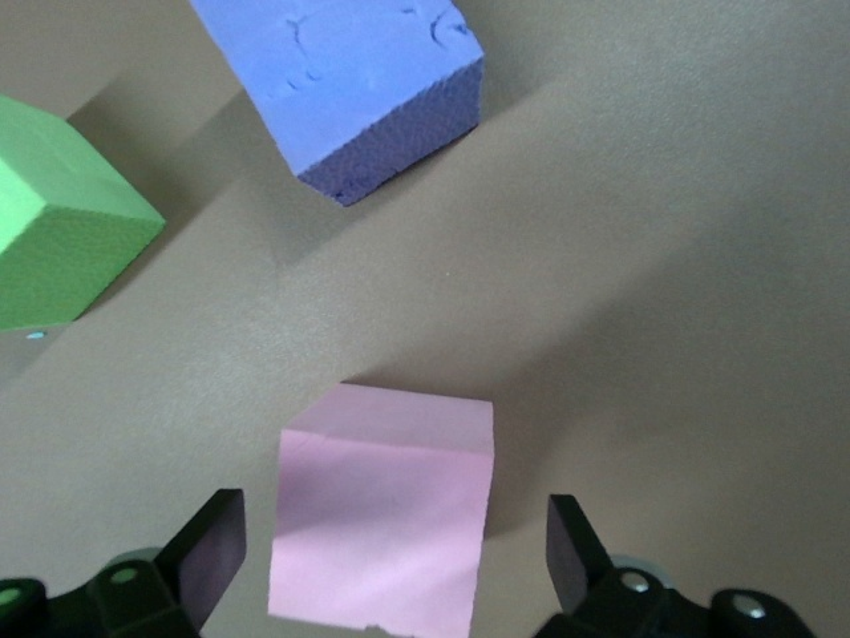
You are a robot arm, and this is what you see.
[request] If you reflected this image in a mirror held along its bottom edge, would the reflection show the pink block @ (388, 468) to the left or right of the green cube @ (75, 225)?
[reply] Right.
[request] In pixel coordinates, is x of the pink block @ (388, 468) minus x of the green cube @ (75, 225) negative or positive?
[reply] Positive.
